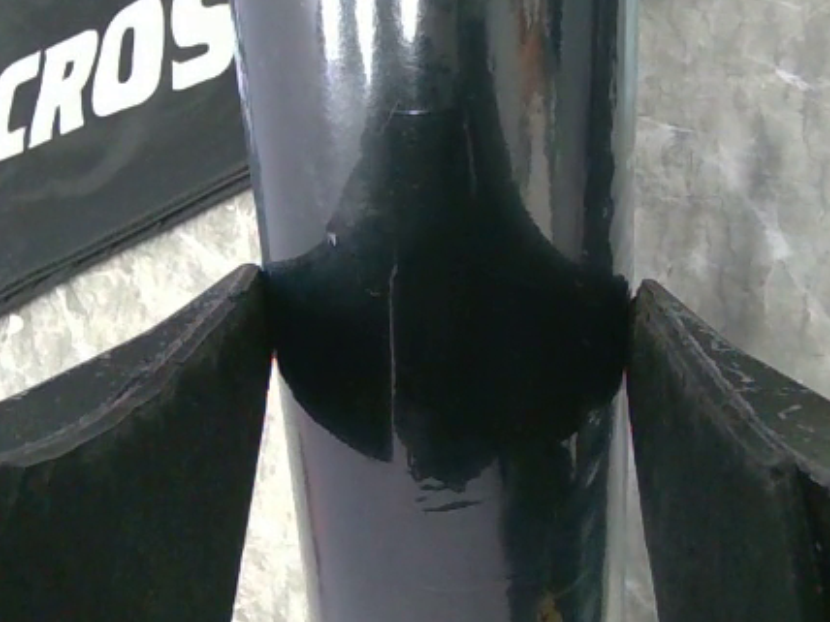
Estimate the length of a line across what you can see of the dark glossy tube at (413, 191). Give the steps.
Actual size: about 5.7 cm
Opposite edges: (256, 191), (625, 191)
Size in the image = 625 - 256 = 369 px
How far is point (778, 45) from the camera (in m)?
0.265
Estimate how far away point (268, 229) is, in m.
0.132
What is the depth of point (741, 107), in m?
0.267
